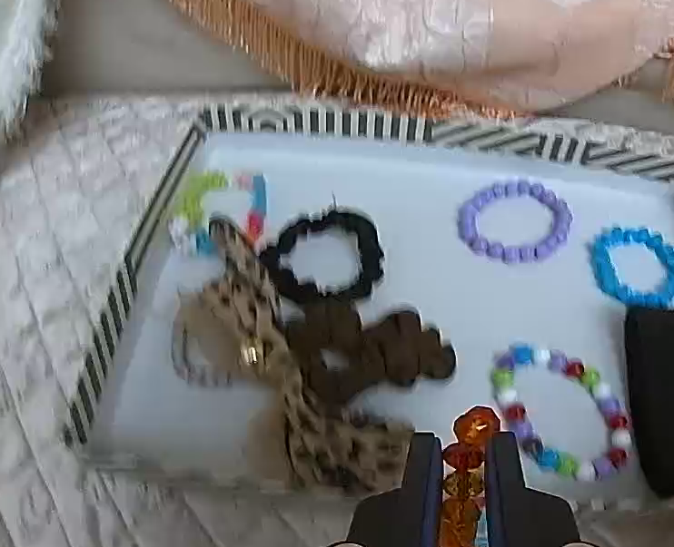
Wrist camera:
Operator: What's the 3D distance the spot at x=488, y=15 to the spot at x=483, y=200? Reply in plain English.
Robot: About 4.7in apart.
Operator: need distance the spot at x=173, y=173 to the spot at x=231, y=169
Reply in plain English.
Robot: 1.9in
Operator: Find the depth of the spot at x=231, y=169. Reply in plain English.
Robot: Maybe 13.9in.
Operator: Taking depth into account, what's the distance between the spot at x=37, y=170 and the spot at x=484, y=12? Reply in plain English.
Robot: approx 13.4in
